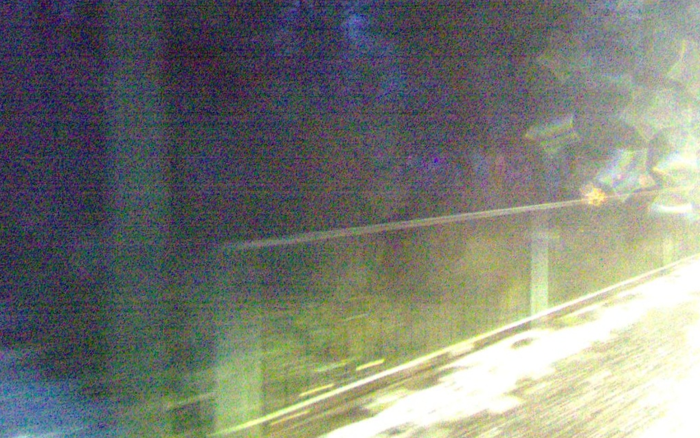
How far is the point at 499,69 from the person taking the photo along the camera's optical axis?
36.0ft

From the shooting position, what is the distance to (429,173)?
9179 millimetres

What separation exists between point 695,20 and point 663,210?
84.1 feet

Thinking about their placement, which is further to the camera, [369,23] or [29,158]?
[29,158]

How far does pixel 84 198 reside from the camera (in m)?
4.49

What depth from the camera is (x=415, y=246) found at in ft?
31.3

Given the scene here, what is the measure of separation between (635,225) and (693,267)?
5.39 feet

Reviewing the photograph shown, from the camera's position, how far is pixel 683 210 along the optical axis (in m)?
8.10

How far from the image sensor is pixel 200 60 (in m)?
7.65

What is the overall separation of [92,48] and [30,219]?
167 inches

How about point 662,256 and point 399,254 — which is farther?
point 399,254

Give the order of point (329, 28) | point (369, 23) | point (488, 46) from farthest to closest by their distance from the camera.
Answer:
1. point (329, 28)
2. point (488, 46)
3. point (369, 23)

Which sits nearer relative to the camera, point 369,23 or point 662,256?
point 369,23

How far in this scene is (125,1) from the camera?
303 inches

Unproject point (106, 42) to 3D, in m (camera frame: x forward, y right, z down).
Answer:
(7.82, -2.92, -2.02)

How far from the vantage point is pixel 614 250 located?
6482 mm

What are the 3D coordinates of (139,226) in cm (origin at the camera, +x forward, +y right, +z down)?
(376, -118, 4)

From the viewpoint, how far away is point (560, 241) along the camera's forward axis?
5.73m

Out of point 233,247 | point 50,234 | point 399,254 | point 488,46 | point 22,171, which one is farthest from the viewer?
point 399,254

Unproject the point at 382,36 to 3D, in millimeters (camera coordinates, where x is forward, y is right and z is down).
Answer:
(4789, 232, -1254)

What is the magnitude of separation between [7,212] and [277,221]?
1.84m

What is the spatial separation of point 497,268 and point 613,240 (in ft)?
52.9

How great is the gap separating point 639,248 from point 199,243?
4.34 meters
